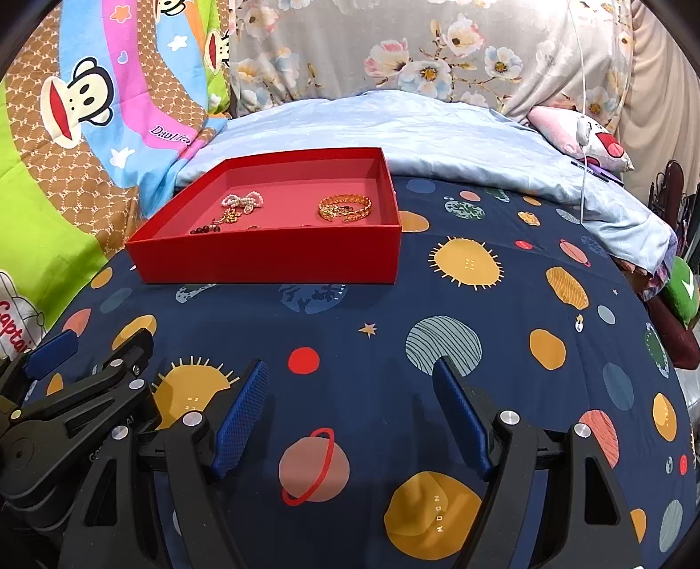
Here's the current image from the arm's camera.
Point (132,393) lies at roughly 3 inches from the camera.
Straight-line distance, point (541,218) to point (360,353): 13 inches.
Measured from the camera, point (541,218) is 12 inches away.
Relative to point (394,519), point (291,97) is further back by 34 inches.
The distance between the camera and point (360,353) comes out to 6 inches.
